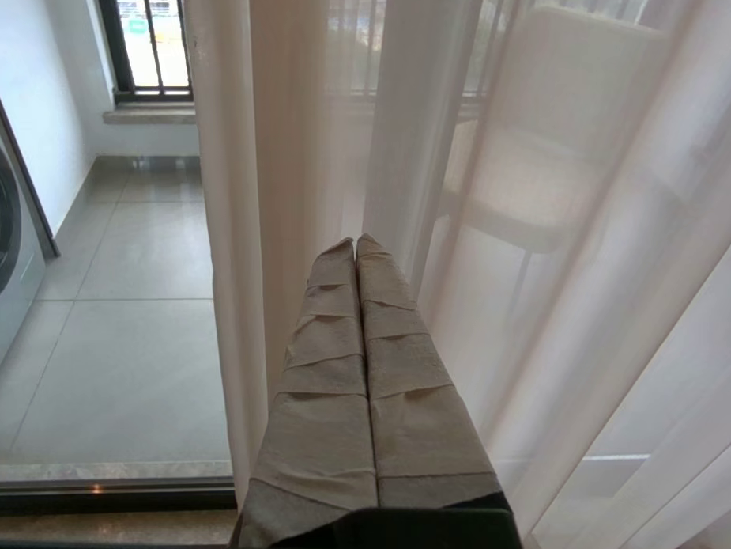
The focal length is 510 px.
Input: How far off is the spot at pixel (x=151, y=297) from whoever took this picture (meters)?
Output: about 1.547 meters
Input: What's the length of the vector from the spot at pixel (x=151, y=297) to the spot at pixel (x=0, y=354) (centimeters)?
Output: about 43.8 centimeters
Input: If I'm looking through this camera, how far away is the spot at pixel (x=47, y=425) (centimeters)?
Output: about 122.0 centimeters
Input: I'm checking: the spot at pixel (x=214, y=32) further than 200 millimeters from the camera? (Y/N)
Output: Y
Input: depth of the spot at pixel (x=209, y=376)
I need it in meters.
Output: about 1.372 meters
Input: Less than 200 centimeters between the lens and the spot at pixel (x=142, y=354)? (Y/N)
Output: Y
